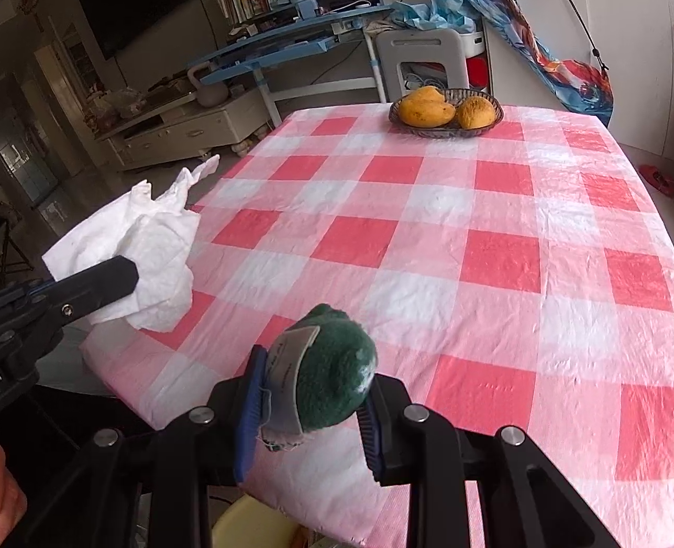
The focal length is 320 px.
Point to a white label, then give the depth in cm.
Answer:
[285, 387], 8.8 cm

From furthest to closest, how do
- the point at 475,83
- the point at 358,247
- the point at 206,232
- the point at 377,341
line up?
the point at 475,83
the point at 206,232
the point at 358,247
the point at 377,341

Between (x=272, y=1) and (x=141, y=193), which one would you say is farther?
(x=272, y=1)

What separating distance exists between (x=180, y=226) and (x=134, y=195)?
2.8cm

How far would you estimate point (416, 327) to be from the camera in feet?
0.592

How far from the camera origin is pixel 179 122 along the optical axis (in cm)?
146.8

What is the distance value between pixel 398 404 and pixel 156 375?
184mm

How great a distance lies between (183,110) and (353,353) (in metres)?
1.840

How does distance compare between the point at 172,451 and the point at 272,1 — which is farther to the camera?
the point at 272,1

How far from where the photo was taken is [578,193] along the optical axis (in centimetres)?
22.0

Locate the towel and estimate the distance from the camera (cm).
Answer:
[152, 233], 12.3 cm

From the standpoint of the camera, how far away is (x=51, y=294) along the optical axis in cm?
8.6

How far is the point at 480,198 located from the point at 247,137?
1.495 m

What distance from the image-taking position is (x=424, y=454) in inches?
2.49

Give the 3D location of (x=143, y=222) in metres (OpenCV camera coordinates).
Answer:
(-0.084, -0.023, 0.122)

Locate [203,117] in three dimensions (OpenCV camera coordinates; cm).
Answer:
(-65.5, -79.5, 138.2)

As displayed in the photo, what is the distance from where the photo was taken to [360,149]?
35.1 centimetres

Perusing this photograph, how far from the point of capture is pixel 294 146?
0.397m

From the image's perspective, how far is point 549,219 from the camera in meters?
0.210
